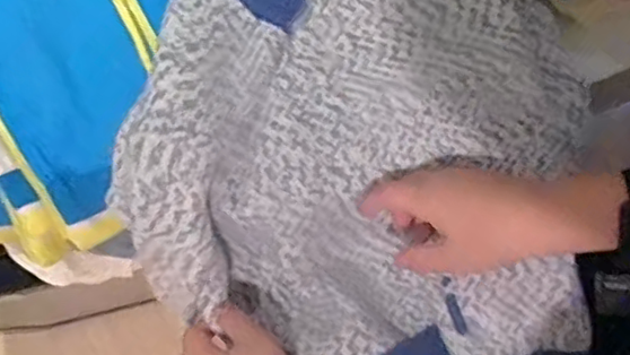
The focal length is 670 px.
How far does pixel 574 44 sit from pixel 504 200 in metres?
0.171

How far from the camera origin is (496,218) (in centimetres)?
44.0

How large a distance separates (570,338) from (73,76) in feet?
1.470

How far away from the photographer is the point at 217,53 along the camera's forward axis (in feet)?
1.678

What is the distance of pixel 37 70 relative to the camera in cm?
55.4

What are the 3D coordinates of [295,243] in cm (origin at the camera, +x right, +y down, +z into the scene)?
(-1.3, 5.2, 53.8)

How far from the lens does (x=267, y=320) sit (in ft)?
1.926

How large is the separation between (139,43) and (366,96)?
186 mm

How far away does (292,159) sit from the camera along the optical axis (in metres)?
0.522

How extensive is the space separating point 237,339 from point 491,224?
217 millimetres

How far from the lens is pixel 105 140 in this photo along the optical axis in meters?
0.571

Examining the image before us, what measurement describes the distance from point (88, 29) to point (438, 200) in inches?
12.41

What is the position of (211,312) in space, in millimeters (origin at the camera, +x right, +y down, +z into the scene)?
(-81, 110, 557)

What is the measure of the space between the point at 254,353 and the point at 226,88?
0.202 metres

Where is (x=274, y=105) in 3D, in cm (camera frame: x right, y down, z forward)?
(-2.9, -5.7, 53.4)

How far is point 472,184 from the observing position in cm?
46.4

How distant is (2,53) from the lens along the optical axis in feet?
1.800

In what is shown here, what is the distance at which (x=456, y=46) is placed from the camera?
1.699 feet
